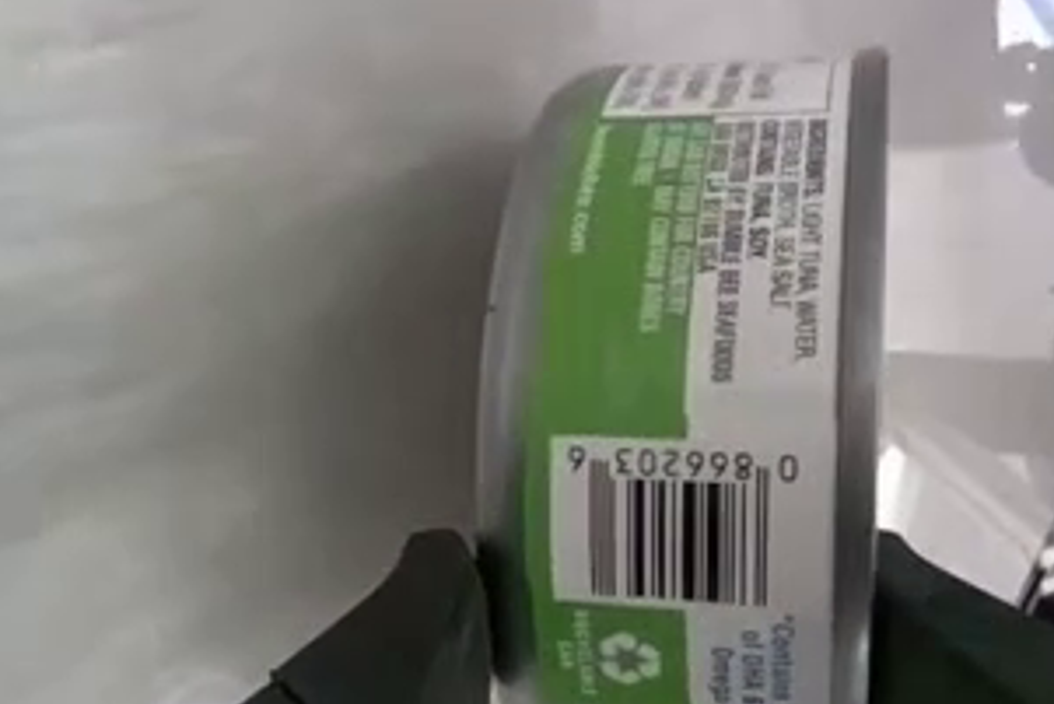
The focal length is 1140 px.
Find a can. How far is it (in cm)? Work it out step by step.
Pixel: (688, 292)
Edges: (480, 432), (876, 445)
Apparent size = √((876 − 480)² + (445 − 432)²) = 396 px
Actual size ≈ 3.3 cm
Distance = focal length × actual size / apparent size = 1140 × 3.3 / 396 = 9.5 cm
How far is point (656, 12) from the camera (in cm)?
16.9
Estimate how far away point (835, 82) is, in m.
0.101
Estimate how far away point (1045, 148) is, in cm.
35.8
